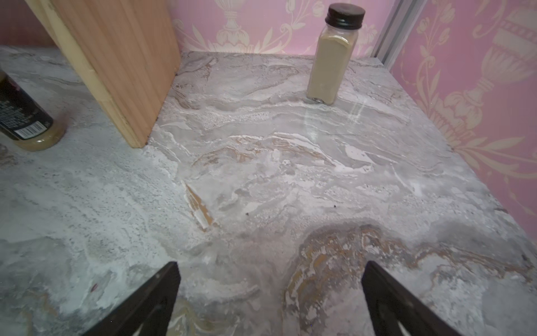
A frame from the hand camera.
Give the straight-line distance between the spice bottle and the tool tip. 23.9 cm
